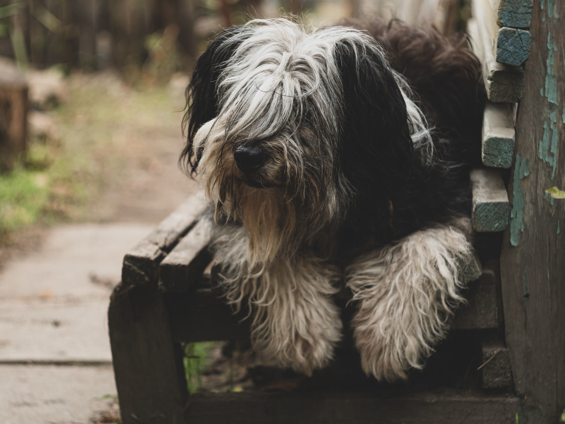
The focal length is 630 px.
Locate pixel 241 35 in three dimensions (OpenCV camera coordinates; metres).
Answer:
(-0.15, -0.63, 2.24)

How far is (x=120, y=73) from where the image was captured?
28.1ft

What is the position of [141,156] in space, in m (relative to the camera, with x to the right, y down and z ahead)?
(-1.49, -0.58, 6.58)

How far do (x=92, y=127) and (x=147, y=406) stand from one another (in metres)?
5.03

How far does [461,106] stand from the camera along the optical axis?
2.61m

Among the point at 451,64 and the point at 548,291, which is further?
the point at 451,64

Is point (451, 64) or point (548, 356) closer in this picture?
point (548, 356)

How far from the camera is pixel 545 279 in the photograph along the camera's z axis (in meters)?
2.17

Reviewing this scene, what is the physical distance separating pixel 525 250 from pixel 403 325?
0.49 meters

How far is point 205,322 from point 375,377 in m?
0.67

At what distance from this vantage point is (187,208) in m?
2.83

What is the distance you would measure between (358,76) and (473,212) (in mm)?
608

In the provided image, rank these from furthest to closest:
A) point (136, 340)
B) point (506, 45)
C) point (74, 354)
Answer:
point (74, 354), point (136, 340), point (506, 45)

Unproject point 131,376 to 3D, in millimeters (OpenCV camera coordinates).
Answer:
(-576, 625, 2387)

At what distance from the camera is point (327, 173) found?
6.70 ft

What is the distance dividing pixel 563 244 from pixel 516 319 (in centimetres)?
31

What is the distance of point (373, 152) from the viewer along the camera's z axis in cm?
212

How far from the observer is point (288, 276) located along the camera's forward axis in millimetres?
2285

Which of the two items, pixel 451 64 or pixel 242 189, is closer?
pixel 242 189

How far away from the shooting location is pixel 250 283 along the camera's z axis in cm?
230

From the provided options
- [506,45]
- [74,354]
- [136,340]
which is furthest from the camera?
[74,354]

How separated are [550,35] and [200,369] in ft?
7.46

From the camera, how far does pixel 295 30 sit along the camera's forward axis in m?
2.20
